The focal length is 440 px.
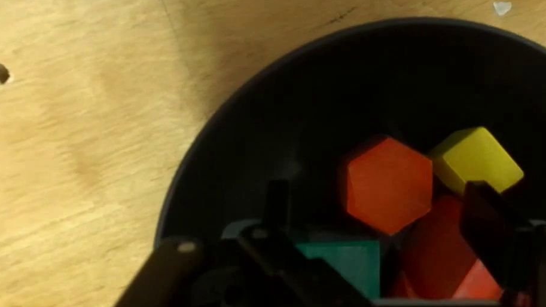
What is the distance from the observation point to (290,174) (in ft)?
0.644

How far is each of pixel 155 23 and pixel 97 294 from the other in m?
0.130

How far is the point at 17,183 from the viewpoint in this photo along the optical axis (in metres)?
0.210

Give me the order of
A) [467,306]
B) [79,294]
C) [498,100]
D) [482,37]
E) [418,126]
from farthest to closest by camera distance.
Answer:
[79,294] → [418,126] → [498,100] → [482,37] → [467,306]

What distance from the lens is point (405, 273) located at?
19.0cm

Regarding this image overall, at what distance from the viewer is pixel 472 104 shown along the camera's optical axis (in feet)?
0.577

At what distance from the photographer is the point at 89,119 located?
20.6cm

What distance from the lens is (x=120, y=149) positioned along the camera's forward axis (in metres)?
0.207

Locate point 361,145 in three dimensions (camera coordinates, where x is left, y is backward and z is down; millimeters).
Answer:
(-38, -186, -3)

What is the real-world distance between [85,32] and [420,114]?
152 mm

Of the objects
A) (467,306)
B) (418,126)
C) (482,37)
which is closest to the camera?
(467,306)

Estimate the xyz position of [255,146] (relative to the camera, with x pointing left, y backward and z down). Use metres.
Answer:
(0.007, -0.182, -0.003)

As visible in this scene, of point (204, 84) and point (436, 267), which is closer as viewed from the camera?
point (436, 267)

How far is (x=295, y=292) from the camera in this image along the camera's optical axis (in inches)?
3.48

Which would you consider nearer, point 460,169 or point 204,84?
point 460,169

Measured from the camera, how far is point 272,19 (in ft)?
0.649

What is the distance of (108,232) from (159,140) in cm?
5.0

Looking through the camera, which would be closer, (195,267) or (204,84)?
(195,267)

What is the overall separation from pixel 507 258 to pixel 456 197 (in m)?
0.061

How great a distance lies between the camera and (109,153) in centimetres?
20.7

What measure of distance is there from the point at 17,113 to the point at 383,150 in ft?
0.534

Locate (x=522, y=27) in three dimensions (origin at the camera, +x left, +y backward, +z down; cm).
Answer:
(-11.3, -19.4, -5.7)

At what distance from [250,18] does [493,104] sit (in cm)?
10.9
